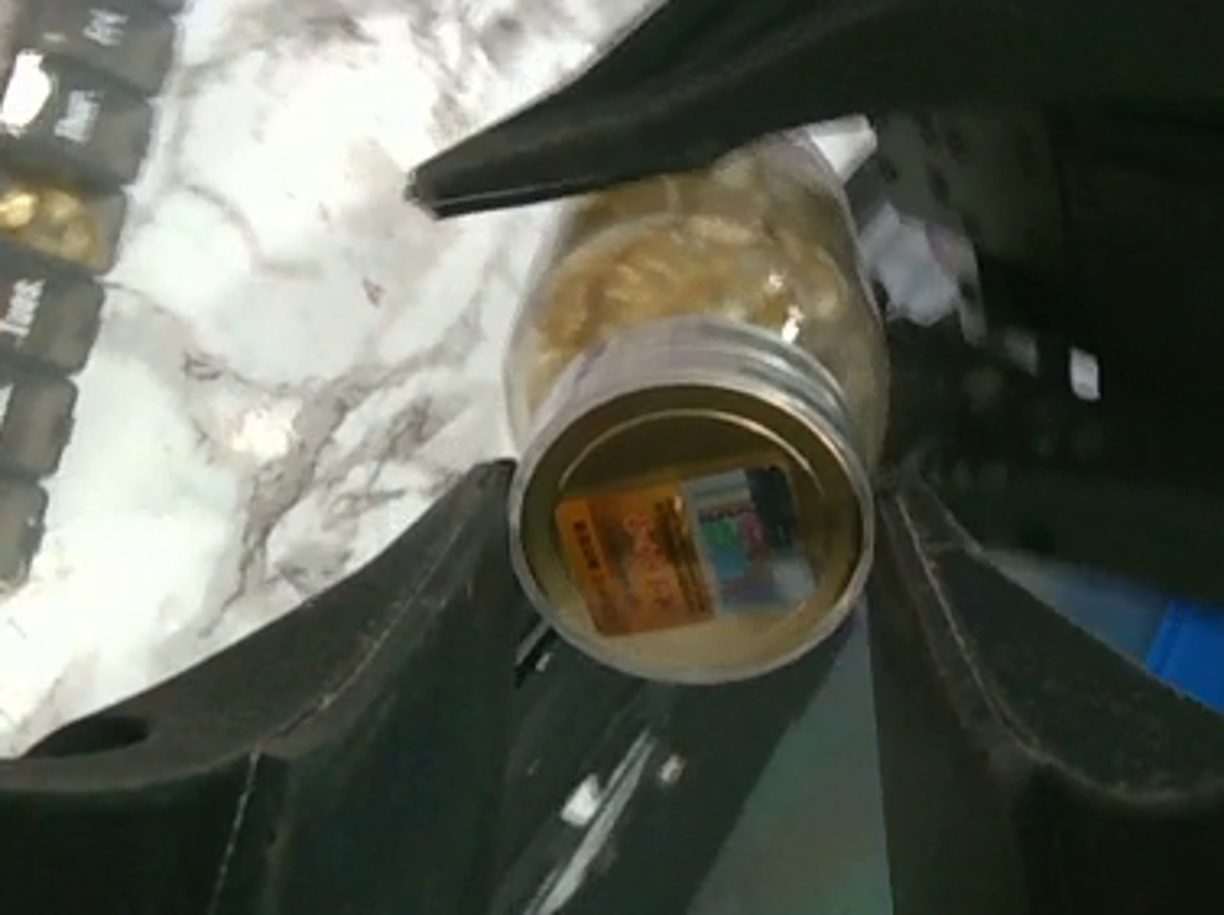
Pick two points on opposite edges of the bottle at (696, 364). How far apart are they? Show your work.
True size: about 6.5 cm
Edge pixels: (691, 175), (705, 678)
Apparent size = sqrt((705 - 691)^2 + (678 - 175)^2) = 503 px
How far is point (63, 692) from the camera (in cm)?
34.2
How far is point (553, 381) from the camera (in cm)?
15.4
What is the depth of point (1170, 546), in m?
0.174
